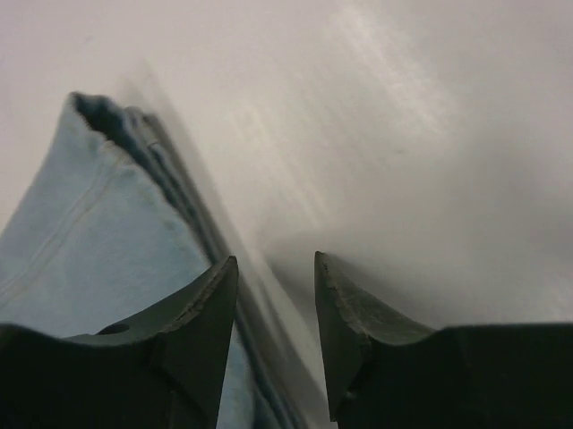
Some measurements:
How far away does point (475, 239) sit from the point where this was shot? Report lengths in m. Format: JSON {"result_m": 0.116}
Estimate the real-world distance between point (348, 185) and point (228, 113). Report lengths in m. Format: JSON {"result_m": 0.062}
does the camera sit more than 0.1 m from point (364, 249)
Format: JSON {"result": true}
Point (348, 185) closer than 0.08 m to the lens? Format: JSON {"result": false}
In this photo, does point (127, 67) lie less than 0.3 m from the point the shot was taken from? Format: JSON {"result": true}
